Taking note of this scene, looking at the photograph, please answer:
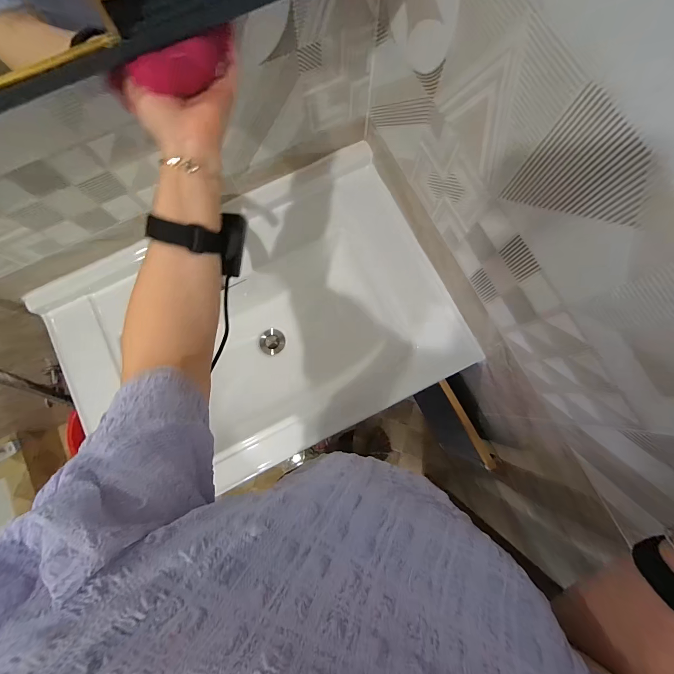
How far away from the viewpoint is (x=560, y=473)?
0.540m

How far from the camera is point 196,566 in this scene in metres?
0.172

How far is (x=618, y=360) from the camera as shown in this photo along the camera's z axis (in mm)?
331

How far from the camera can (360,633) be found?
171mm

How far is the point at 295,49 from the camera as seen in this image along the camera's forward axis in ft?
1.391

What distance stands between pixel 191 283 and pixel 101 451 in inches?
6.46

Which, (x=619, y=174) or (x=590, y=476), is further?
(x=590, y=476)

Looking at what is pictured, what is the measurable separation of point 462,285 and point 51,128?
59.1 centimetres

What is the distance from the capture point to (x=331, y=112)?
0.539m

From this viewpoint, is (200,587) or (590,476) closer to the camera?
(200,587)

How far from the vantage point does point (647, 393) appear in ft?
1.047

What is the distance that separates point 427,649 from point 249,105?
599 mm

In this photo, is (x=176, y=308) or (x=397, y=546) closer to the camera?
(x=397, y=546)

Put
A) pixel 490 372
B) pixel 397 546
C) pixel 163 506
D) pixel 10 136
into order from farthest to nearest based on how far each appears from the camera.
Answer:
pixel 490 372
pixel 10 136
pixel 397 546
pixel 163 506

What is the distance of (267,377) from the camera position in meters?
0.769

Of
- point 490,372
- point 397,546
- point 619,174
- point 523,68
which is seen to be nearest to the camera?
point 397,546

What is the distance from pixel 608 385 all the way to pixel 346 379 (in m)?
0.410

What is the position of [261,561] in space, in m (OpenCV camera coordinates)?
(-0.044, 0.131, 0.189)

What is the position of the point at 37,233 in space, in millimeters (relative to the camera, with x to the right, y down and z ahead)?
(-453, -157, 493)

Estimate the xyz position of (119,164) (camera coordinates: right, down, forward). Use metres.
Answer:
(-0.304, -0.242, 0.455)

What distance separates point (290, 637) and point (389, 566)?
82mm

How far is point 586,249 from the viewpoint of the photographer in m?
0.310

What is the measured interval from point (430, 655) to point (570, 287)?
0.342 meters
